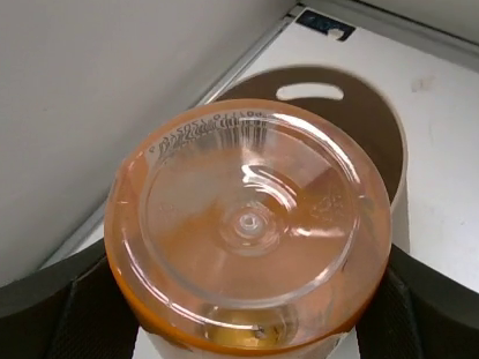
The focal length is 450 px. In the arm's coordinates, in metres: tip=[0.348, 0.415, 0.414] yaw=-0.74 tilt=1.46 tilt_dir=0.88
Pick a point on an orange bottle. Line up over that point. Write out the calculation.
Orange bottle: at (246, 222)
Spot straight below the gripper: (250, 226)
Offset right in the image: about 0.016 m
Offset up in the image: about -0.019 m
Image right, in the arm's axes = (cos(yaw), sin(yaw)) = (cos(-0.74), sin(-0.74)) = (0.738, -0.674)
Image up, in the arm's axes = (-sin(yaw), cos(yaw)) = (0.674, 0.738)
Move = offset right * image right + offset up * image up = 0.016 * (0.738, -0.674) + (-0.019) * (0.674, 0.738) = (-0.001, -0.025) m
Target = tip + move = (0.348, 0.415) + (-0.001, -0.025) = (0.347, 0.390) m
Distance to move = sqrt((-0.001)^2 + (-0.025)^2) = 0.025 m
Lined up before the move (within 0.02 m)? 0.025 >= 0.02, so no
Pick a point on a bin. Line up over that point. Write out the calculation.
Bin: at (375, 118)
Spot straight below the gripper: (250, 226)
Offset right in the image: about 0.035 m
Offset up in the image: about 0.170 m
Image right, in the arm's axes = (cos(yaw), sin(yaw)) = (cos(-0.74), sin(-0.74)) = (0.738, -0.674)
Image up, in the arm's axes = (-sin(yaw), cos(yaw)) = (0.674, 0.738)
Move = offset right * image right + offset up * image up = 0.035 * (0.738, -0.674) + 0.170 * (0.674, 0.738) = (0.140, 0.102) m
Target = tip + move = (0.348, 0.415) + (0.140, 0.102) = (0.488, 0.517) m
Distance to move = sqrt(0.140^2 + 0.102^2) = 0.173 m
Lined up before the move (within 0.02 m)? 0.173 >= 0.02, so no
